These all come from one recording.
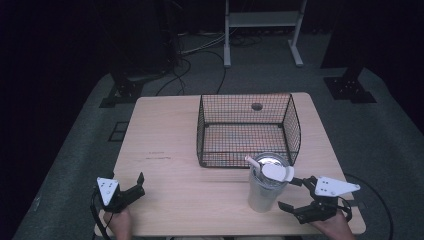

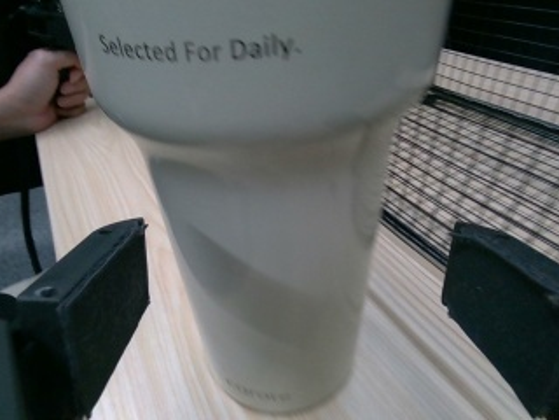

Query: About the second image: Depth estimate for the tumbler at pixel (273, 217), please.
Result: 0.103 metres.
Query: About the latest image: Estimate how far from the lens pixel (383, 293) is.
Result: 0.226 metres.
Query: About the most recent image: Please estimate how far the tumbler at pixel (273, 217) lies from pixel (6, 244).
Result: 1.540 metres.
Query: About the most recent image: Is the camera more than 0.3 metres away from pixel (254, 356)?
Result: Nope.
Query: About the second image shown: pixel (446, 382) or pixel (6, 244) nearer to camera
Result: Pixel (446, 382).
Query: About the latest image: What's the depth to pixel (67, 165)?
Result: 0.364 metres.
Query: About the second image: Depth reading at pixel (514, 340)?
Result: 0.076 metres.
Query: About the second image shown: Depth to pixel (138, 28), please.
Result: 0.073 metres.
